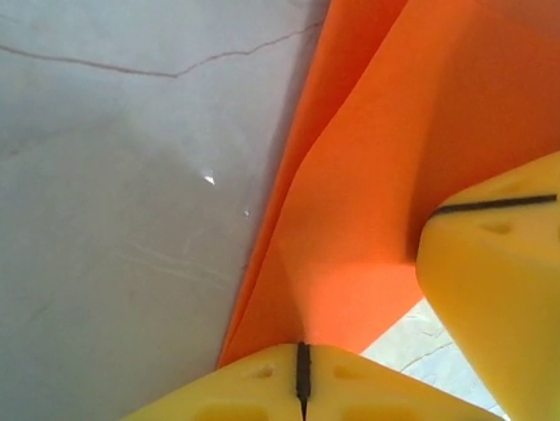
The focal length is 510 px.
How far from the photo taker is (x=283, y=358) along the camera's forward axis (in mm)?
85

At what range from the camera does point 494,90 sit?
0.09 metres

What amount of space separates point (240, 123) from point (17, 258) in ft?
0.10

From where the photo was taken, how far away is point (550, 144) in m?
0.11

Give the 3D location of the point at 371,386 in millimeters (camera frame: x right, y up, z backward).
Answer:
(13, -25, -75)

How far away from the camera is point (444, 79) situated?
0.274ft

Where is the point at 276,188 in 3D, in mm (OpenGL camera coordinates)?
(-1, 3, -77)

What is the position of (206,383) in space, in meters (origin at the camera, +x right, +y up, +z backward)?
(-0.011, -0.025, -0.077)

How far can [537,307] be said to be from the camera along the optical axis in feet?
0.23

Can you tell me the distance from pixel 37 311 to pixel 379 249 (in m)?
0.06

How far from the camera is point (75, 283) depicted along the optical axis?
0.07m

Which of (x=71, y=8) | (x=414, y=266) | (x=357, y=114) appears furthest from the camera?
(x=414, y=266)

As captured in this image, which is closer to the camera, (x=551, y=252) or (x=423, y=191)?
(x=551, y=252)

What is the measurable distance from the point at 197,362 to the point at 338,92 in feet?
0.16

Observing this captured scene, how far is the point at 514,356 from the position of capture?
7.6cm

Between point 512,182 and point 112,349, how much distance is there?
0.07 m

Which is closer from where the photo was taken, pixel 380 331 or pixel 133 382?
pixel 133 382

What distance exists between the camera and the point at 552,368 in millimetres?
69

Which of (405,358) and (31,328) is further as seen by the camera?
(405,358)

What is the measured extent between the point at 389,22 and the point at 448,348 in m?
0.08

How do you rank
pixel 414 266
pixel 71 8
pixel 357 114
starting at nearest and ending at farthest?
pixel 71 8, pixel 357 114, pixel 414 266

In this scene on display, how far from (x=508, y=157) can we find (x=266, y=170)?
0.06 m

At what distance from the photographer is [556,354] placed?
2.67 inches
